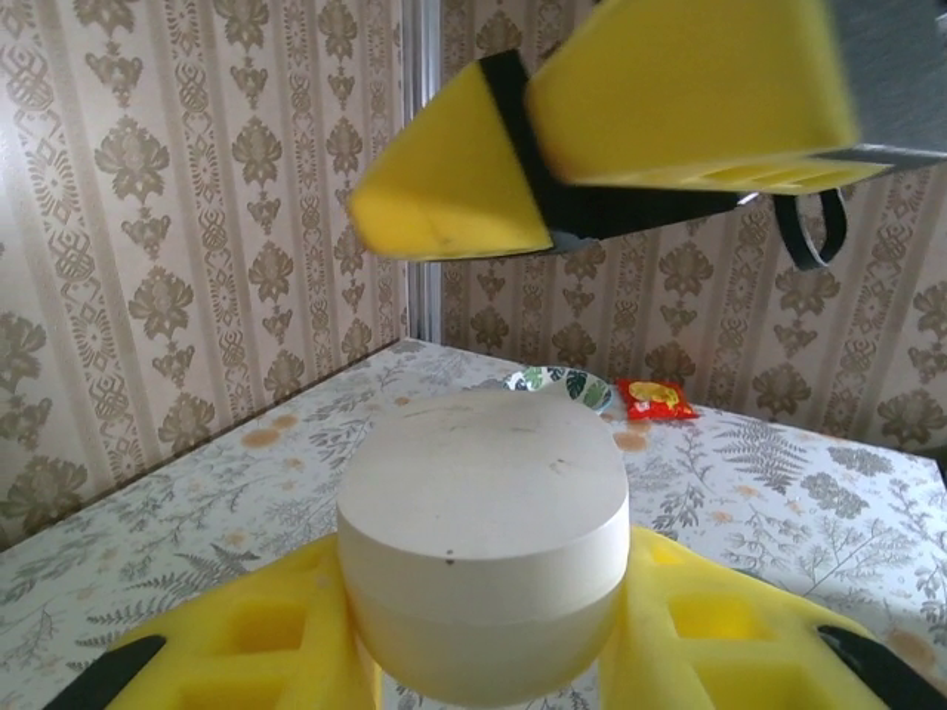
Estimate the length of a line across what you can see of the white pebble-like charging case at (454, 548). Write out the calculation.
Actual size ≈ 3.5 cm
Endpoints: (339, 548), (629, 548)
Size in pixels = 629 − 339 = 290 px
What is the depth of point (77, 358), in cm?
50.7
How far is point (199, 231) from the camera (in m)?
0.589
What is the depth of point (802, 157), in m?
0.075
